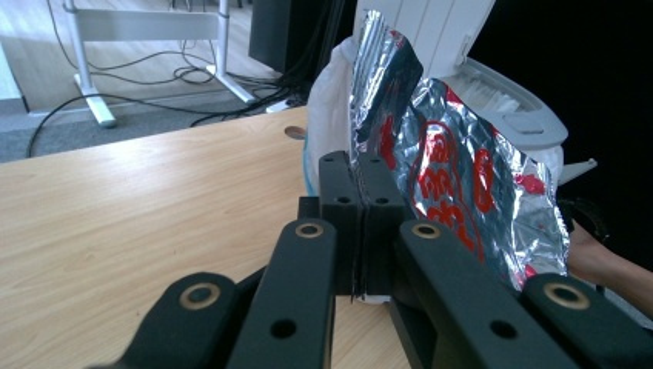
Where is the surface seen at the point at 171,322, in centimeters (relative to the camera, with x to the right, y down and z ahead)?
(-2.5, 2.3, 5.4)

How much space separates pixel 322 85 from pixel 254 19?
2034mm

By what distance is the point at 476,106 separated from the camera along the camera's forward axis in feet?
1.212

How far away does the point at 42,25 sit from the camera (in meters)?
2.083

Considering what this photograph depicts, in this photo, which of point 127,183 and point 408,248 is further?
point 127,183

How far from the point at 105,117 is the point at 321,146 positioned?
1542mm

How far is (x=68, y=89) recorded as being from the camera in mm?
1627

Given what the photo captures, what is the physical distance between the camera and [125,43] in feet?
7.197

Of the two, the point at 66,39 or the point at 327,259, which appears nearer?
the point at 327,259

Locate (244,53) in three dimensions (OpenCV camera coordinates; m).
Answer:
(-0.628, -1.005, 2.538)

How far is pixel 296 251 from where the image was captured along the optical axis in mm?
70

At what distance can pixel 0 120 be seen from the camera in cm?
135.3

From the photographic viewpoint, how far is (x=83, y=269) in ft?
1.126

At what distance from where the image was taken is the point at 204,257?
1.277 ft

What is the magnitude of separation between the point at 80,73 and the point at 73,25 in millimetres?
222

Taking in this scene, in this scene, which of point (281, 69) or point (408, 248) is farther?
point (281, 69)

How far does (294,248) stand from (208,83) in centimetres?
219.2

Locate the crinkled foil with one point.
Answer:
(453,185)
